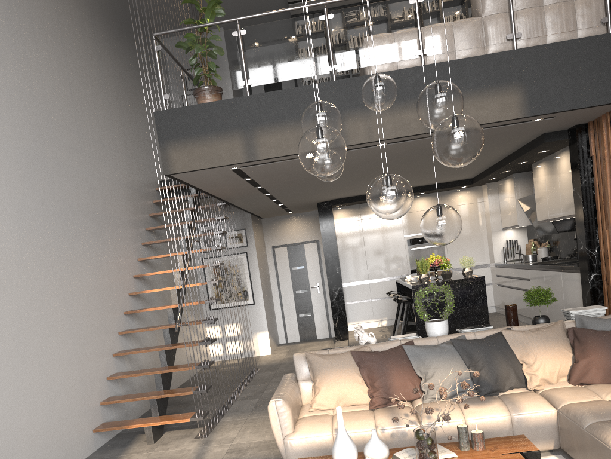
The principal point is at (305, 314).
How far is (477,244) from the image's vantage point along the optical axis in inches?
374

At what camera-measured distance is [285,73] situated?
4954 millimetres

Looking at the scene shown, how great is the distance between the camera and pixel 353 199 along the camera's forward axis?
914 cm

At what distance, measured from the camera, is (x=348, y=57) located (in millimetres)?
4892

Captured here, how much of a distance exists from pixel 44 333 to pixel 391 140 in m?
3.70

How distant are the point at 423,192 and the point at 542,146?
331cm

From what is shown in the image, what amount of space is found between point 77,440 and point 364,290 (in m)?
5.95

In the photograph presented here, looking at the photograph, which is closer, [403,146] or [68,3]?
[403,146]

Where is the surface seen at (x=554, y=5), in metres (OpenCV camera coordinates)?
(2.24, -2.78, 4.70)

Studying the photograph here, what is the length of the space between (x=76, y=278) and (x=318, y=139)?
396cm

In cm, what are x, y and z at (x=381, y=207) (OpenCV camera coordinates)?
(39, -55, 270)

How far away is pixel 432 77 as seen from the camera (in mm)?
4777

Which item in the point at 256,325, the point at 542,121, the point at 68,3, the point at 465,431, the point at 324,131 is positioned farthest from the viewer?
the point at 256,325

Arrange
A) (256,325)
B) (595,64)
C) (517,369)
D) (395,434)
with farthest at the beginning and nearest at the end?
1. (256,325)
2. (595,64)
3. (517,369)
4. (395,434)

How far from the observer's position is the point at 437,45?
4.82 meters

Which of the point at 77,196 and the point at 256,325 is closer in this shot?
the point at 77,196

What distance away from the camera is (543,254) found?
820 cm

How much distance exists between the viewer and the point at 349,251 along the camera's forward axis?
9.69 meters

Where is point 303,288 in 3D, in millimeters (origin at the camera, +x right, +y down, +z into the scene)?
(-44, -548, 10892)

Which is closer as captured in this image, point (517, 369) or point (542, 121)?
point (517, 369)

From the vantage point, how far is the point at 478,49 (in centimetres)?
482

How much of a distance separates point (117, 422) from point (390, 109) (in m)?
4.19

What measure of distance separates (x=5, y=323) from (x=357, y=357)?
292cm
